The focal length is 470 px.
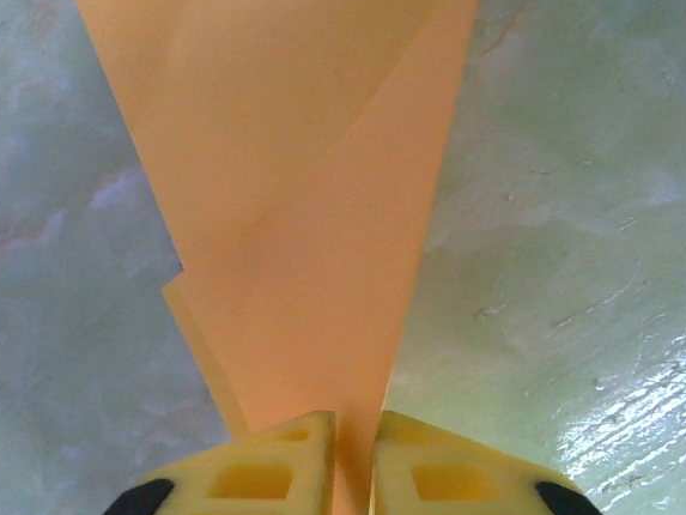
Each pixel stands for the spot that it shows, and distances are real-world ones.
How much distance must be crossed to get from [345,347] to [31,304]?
9.5 cm

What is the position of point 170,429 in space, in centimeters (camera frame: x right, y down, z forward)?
(-4.7, 4.6, 12.7)

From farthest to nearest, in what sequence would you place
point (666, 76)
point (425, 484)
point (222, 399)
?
1. point (222, 399)
2. point (666, 76)
3. point (425, 484)

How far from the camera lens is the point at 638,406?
10.2 cm

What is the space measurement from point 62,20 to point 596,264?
0.514 feet

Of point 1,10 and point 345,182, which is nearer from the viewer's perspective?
point 345,182

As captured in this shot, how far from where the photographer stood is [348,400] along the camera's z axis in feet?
0.370

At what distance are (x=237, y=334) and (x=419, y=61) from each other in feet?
0.267

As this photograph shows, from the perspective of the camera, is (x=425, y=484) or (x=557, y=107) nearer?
(x=425, y=484)

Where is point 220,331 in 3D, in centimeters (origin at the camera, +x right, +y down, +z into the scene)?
(-3.2, 1.9, 12.3)

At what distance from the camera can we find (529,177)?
0.351 feet

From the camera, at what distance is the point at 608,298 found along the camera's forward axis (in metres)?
0.103

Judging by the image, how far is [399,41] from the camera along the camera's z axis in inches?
4.44

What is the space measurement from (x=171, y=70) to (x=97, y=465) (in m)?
0.112

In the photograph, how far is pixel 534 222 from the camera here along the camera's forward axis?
4.20 inches

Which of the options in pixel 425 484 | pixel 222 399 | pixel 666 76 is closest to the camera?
pixel 425 484

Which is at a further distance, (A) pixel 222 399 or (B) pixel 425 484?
(A) pixel 222 399

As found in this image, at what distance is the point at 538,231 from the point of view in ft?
0.350

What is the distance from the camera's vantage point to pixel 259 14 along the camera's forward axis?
12.0cm

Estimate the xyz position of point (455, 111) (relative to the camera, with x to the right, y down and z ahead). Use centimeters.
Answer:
(2.7, -3.4, 11.1)

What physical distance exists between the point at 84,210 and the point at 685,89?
0.152 m

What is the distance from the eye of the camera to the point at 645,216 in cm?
10.2

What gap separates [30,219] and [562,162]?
5.69 inches
